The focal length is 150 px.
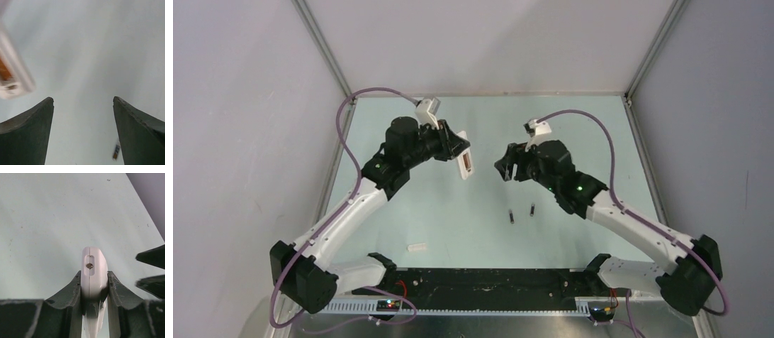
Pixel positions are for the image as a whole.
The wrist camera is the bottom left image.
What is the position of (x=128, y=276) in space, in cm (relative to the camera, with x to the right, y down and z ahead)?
(16.9, 7.6, 52.4)

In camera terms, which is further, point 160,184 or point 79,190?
point 160,184

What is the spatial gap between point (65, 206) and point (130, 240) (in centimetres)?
28.3

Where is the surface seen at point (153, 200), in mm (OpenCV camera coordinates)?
(362, -282, 718)

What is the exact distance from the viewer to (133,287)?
51.5 cm

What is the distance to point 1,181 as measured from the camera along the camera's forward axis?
1.435 feet

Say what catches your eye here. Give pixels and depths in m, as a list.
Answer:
- remote control (94, 272): 0.110 m

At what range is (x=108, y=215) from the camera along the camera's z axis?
1.888 ft

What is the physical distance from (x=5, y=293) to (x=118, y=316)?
0.351 m

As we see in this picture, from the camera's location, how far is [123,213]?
61.9 centimetres

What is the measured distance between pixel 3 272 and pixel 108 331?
32.2cm

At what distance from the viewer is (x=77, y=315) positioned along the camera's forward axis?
0.276 feet

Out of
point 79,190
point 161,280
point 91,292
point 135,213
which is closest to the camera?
point 91,292

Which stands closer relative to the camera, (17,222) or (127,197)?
(17,222)

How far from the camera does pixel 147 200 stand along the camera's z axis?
0.740m

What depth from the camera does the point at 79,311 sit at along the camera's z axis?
0.095 meters

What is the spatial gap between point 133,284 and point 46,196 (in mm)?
421

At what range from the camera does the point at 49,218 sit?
0.463 metres
